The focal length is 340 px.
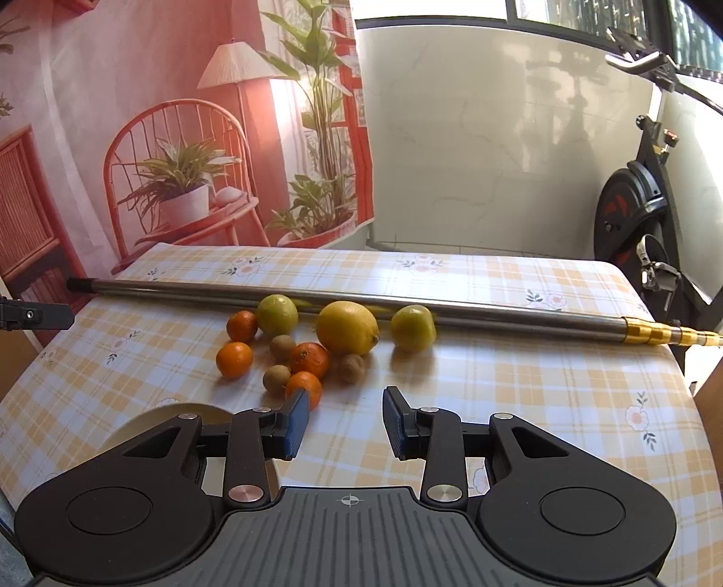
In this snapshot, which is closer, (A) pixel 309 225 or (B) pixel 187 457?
(B) pixel 187 457

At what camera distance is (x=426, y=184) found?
1.310 metres

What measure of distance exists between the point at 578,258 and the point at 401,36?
122.8 centimetres

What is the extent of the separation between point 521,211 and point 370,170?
26.37 inches

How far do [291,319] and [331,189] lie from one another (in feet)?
2.814

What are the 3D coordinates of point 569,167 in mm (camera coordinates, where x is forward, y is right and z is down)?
(1071, 917, -615)

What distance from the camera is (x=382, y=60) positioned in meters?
1.021

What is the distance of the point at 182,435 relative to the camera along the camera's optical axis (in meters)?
0.075

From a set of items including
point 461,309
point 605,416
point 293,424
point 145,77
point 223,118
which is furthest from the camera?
point 223,118

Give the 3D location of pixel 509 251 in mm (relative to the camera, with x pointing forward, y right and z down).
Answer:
(1388, 739, -295)

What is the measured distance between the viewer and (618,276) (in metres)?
0.396

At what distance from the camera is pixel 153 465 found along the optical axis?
0.060m

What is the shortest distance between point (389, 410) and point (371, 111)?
53.28 inches

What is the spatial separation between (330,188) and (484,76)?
76.3 centimetres

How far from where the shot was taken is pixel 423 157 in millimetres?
1243

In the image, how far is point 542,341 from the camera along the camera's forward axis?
32.0cm

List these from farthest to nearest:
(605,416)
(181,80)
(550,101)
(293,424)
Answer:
(550,101), (181,80), (605,416), (293,424)

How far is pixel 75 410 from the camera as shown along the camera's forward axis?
0.308 metres

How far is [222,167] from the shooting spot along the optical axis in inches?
31.47

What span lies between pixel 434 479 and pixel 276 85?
1.030 m

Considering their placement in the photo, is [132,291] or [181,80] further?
[181,80]

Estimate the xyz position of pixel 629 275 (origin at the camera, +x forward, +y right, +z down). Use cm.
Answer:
(80.4, 91.7, -13.3)

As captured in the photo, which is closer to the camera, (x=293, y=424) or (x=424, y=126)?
(x=293, y=424)
